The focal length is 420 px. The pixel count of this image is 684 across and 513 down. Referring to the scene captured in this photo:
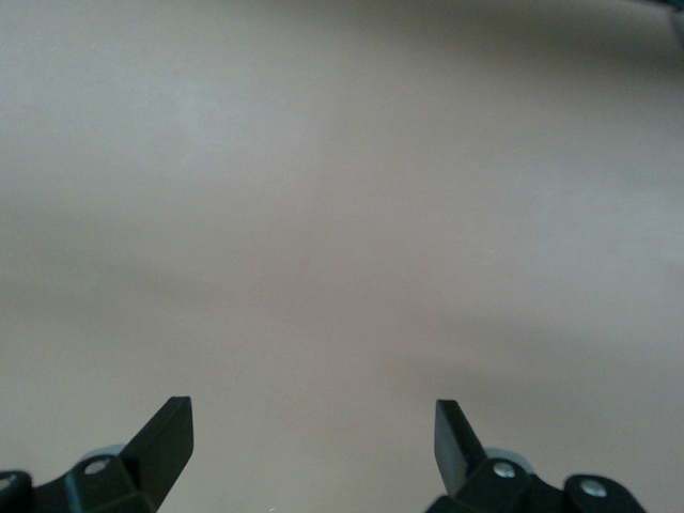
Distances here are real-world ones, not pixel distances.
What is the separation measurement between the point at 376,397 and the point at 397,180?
0.965ft

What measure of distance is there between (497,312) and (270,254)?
0.31 m

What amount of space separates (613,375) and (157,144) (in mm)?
678

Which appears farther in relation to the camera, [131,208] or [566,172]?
[131,208]

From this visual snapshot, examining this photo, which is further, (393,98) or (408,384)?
(408,384)

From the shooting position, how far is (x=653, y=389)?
54.1 centimetres

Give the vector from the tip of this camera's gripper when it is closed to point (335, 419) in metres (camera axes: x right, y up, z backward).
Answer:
(-0.003, -0.165, -0.412)

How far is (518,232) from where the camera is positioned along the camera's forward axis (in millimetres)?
529

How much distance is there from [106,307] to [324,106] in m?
0.41

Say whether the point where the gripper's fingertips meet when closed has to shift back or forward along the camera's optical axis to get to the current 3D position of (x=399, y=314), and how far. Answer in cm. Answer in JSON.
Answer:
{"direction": "forward", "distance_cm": 38.8}

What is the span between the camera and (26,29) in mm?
538

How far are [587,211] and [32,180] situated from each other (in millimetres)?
738

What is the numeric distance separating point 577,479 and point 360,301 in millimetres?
454

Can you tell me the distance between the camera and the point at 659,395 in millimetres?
542

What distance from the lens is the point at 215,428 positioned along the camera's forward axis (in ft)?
1.93

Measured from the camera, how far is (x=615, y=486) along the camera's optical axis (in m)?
0.09

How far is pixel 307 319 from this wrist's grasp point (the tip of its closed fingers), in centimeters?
39.9

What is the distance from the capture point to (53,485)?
105mm

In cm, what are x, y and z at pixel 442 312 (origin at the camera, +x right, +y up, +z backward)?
(13.0, -7.2, -54.7)

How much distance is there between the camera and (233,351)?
57.3cm

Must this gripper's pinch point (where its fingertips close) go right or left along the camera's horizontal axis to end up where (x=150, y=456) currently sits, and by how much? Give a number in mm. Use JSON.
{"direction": "left", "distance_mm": 45}

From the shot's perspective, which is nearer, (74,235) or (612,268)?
(612,268)

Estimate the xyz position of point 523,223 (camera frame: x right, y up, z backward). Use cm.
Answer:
(22.8, 4.4, -52.7)

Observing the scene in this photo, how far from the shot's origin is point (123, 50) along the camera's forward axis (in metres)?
0.53

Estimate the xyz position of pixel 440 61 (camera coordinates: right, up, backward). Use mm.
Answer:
(119, 243, -509)
